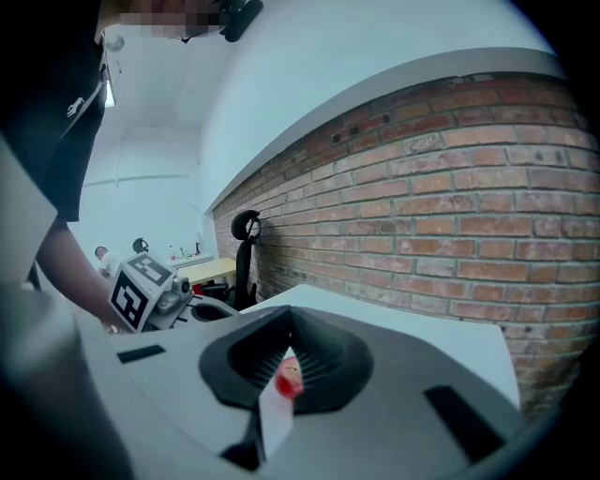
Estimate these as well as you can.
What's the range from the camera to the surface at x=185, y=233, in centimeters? Roughly 176.5 cm.
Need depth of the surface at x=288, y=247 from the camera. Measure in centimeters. I'd say 75.2 cm.
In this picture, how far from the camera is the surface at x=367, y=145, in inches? Depth: 15.3 in.
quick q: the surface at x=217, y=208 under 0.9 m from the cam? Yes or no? no
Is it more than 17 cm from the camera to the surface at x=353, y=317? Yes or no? yes
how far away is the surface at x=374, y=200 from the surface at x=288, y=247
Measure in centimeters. About 48.1 cm apart.
